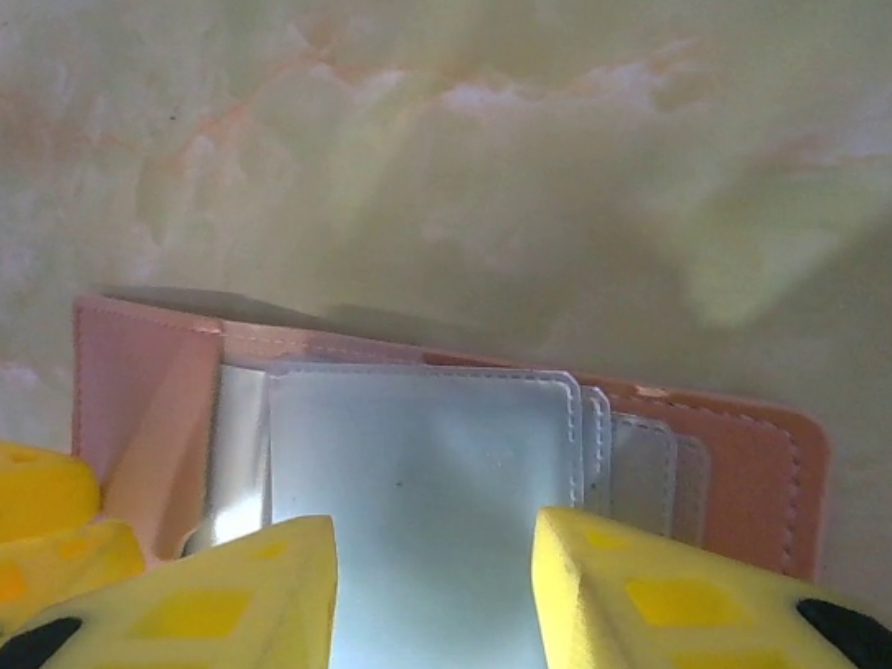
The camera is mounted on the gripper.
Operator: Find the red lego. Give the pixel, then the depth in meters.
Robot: I can't find the red lego in this picture.
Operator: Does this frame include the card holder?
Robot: yes
